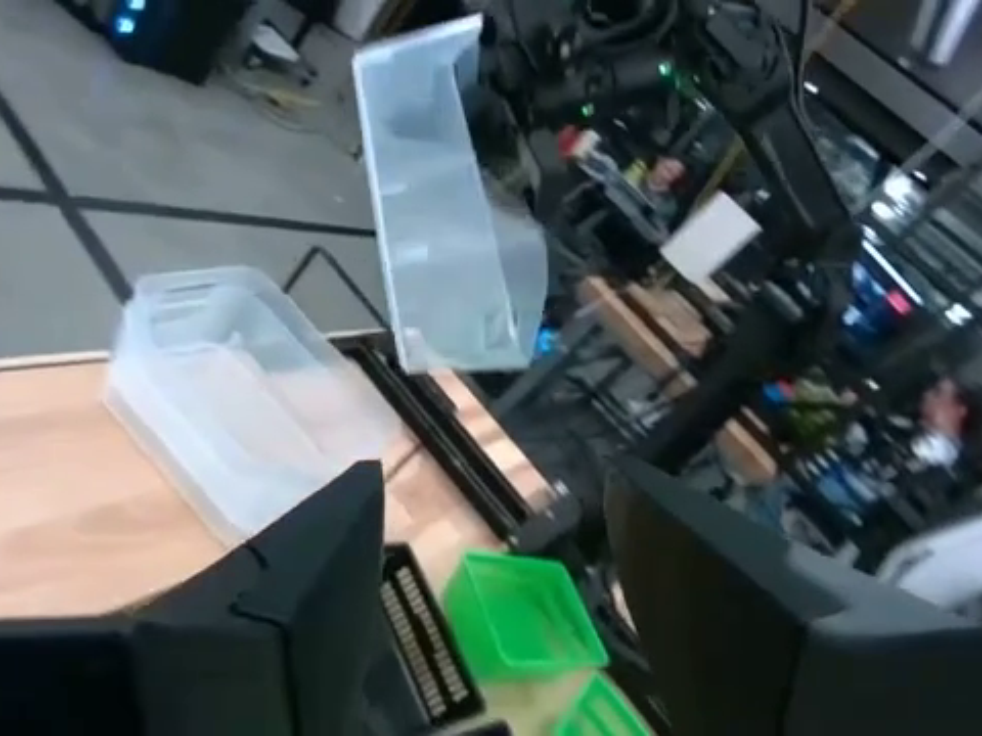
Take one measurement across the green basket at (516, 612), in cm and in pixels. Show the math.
True size ≈ 11.7 cm
Edge pixels: (519, 556), (529, 677)
Size in pixels = √((529 - 519)² + (677 - 556)²) = 121 px
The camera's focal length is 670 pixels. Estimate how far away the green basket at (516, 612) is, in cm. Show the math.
Depth = focal length · true size / size in pixels = 670 · 11.7 / 121 = 64.8 cm
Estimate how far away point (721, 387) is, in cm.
63.5
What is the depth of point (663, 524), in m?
0.083
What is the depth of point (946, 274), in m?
3.393
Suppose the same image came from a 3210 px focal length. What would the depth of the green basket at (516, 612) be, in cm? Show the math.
Depth = focal length · true size / size in pixels = 3210 · 11.7 / 121 = 310.4 cm
